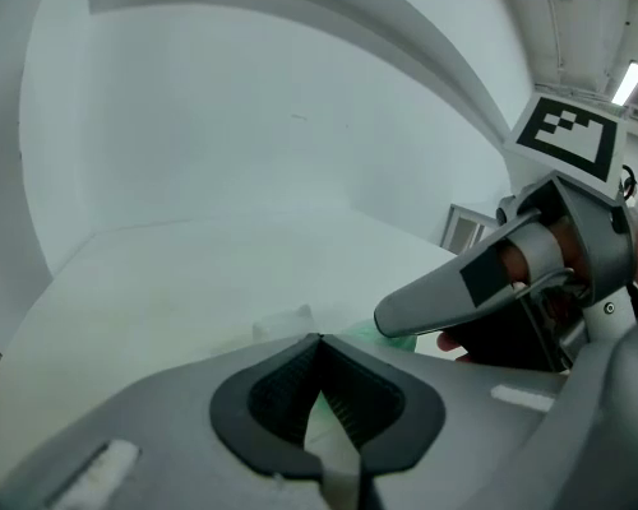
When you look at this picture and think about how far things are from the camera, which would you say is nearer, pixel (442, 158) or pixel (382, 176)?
Pixel (442, 158) and pixel (382, 176) differ in depth, and the closer of them is pixel (382, 176).
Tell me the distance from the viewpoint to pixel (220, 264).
The picture puts pixel (220, 264) at a depth of 294 mm.
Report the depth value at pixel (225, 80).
From the lens, pixel (225, 80) is about 325 mm away.
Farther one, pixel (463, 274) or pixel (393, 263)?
Ranking pixel (463, 274) and pixel (393, 263) by depth, the farther comes out as pixel (393, 263).
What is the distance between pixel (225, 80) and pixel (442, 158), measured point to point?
The vector from pixel (225, 80) to pixel (442, 158) has a length of 1091 mm.
